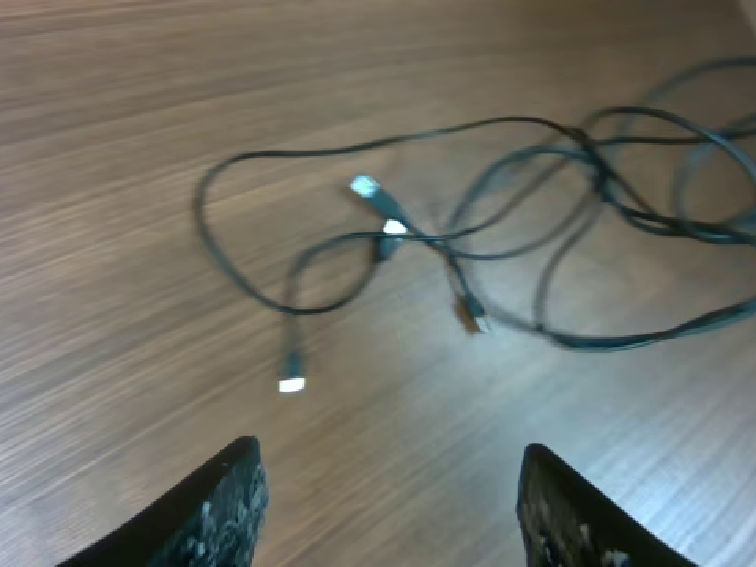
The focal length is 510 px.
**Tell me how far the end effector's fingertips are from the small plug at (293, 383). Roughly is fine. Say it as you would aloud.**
Twenty-four centimetres.

